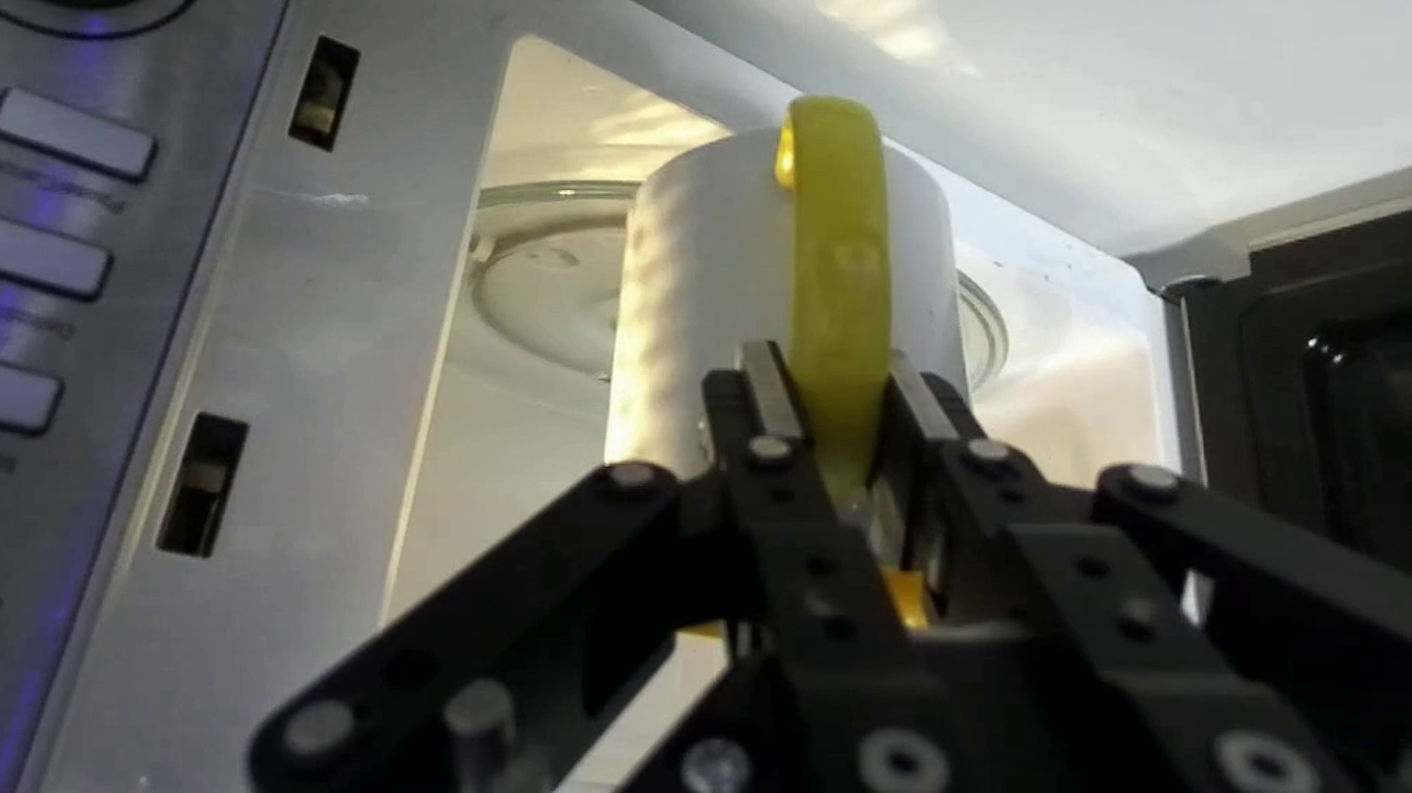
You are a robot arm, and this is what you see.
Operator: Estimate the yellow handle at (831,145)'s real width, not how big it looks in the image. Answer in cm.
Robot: 1.6 centimeters wide.
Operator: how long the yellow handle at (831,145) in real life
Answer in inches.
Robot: It's about 2.8 inches long.
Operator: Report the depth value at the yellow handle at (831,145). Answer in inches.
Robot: Around 6.7 inches.
